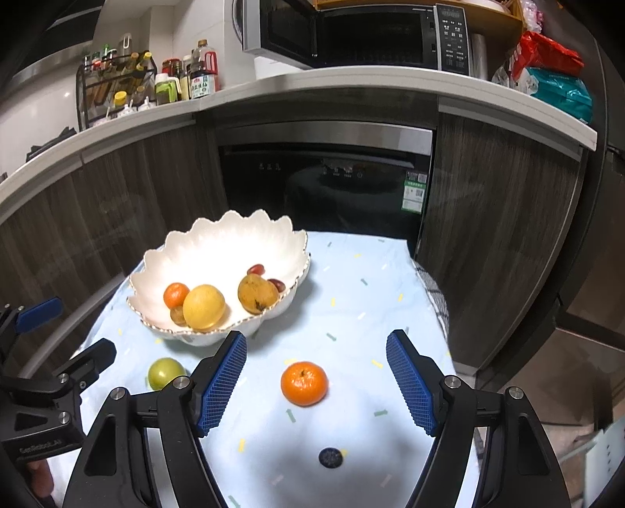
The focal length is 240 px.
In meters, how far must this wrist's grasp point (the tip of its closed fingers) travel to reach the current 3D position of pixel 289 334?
0.175

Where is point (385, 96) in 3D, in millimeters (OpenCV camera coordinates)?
(129, -322, 350)

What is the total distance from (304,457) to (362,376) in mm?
108

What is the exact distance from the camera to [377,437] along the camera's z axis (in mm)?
183

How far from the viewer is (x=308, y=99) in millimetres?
420

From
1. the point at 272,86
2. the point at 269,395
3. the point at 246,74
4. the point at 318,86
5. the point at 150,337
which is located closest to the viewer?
the point at 269,395

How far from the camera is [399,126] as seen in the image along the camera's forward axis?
1.220 feet

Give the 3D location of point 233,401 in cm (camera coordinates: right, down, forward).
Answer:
(-8.9, 14.2, 22.1)

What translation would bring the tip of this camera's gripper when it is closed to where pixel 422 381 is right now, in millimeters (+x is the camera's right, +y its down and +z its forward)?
(36, 3, -57)

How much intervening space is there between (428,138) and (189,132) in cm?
62.6

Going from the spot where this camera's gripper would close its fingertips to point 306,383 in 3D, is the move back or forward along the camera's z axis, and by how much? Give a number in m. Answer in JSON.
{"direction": "forward", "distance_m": 0.079}

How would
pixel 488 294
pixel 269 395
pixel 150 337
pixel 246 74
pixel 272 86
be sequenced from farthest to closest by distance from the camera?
pixel 246 74
pixel 488 294
pixel 272 86
pixel 150 337
pixel 269 395

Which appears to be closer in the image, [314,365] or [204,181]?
[314,365]

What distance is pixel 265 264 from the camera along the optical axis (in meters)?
0.398

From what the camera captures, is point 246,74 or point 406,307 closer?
point 406,307

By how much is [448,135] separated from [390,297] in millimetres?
311

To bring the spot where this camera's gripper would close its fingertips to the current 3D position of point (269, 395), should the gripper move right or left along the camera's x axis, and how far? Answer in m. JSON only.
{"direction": "left", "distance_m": 0.051}

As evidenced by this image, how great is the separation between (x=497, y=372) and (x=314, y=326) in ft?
1.933

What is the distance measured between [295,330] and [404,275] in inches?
7.38

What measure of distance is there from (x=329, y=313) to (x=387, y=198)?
293 mm

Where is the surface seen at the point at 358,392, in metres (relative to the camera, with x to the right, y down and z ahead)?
(0.044, 0.128, 0.225)

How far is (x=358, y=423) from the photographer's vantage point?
19.8 cm

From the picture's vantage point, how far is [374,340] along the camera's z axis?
0.277 meters

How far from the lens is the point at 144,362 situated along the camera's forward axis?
247 millimetres

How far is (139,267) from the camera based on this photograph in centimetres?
40.1

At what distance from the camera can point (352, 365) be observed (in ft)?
0.831

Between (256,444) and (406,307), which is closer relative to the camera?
(256,444)
